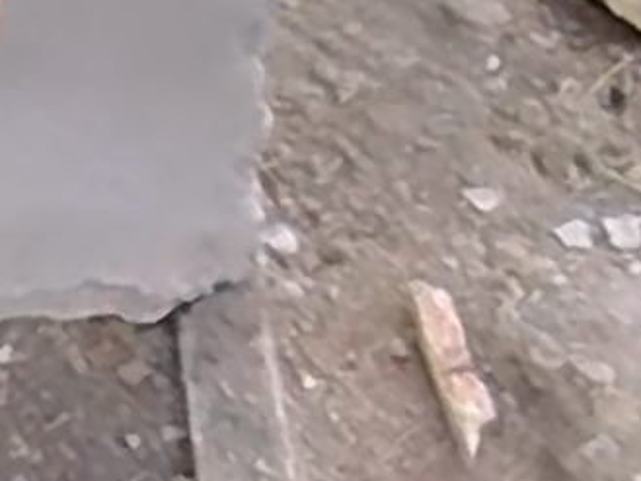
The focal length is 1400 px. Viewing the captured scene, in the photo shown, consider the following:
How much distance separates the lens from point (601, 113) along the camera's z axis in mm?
1929

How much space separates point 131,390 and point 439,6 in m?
0.895

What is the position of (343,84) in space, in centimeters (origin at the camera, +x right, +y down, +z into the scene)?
(3.4, -22.4, 201.3)

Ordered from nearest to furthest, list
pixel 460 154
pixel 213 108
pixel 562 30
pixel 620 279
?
pixel 213 108, pixel 620 279, pixel 460 154, pixel 562 30

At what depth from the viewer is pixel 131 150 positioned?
142.1cm

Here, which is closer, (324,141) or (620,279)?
(620,279)

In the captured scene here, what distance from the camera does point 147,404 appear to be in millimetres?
1503

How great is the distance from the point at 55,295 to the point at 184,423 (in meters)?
0.196

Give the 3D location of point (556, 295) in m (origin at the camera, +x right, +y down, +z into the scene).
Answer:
(0.280, 0.065, 1.662)

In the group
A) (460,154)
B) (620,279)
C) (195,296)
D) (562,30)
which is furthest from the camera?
(562,30)

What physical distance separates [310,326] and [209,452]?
0.810 feet

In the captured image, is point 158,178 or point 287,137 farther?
point 287,137

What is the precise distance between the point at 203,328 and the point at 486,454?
345 mm

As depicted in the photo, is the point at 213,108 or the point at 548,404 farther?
the point at 548,404

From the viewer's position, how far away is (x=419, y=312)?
1.633 metres

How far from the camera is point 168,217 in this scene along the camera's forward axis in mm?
1466

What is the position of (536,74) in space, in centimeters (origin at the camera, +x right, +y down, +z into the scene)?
(31.6, -24.2, 203.0)

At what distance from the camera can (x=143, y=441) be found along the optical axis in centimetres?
147.8

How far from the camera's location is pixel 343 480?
153.4 centimetres

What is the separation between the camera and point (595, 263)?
1691mm

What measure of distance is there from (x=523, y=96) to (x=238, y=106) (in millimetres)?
708

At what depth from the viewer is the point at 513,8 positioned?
2154mm

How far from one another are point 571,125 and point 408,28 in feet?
1.173
